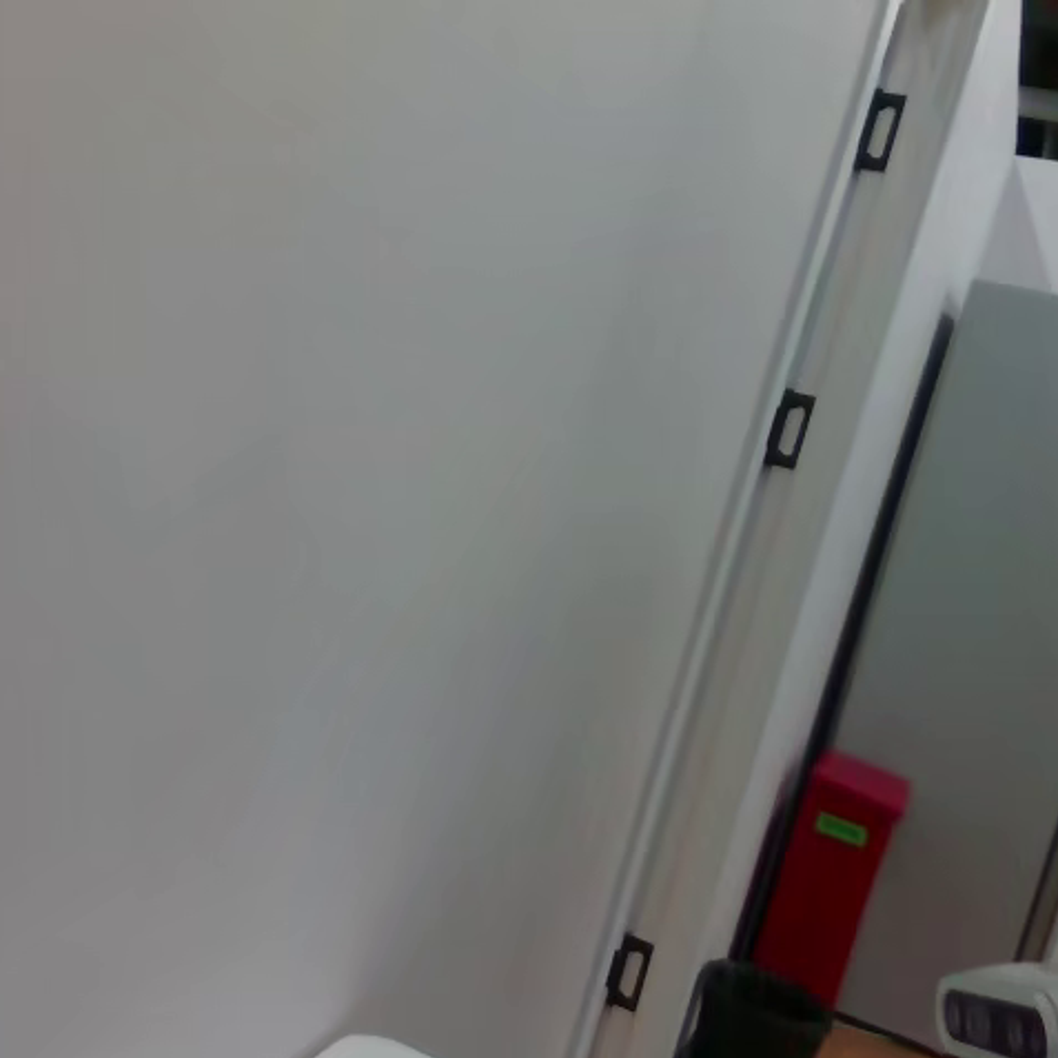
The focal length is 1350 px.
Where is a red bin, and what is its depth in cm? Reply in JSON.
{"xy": [837, 901], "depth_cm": 244.3}
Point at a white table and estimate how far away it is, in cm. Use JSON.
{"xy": [211, 511], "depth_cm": 49.3}
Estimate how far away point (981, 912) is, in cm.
245.9
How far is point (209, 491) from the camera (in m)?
0.49
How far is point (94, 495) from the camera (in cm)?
43.0
